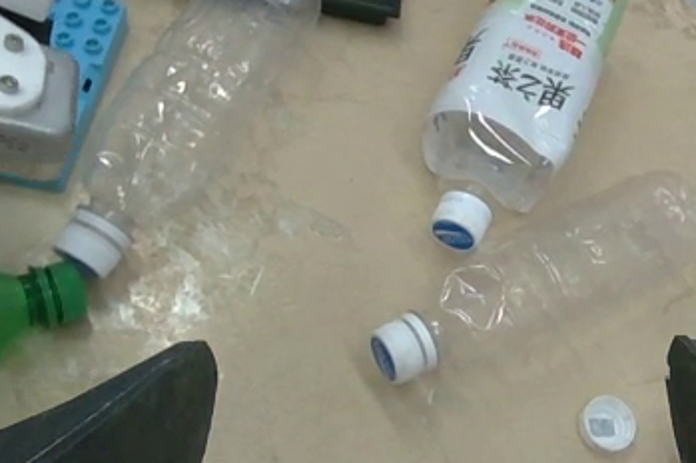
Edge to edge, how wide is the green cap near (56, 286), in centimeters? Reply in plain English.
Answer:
The green cap near (56, 286) is roughly 2.5 centimeters across.
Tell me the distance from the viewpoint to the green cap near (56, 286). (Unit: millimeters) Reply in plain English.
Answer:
In camera coordinates, the green cap near (56, 286) has a depth of 372 millimeters.
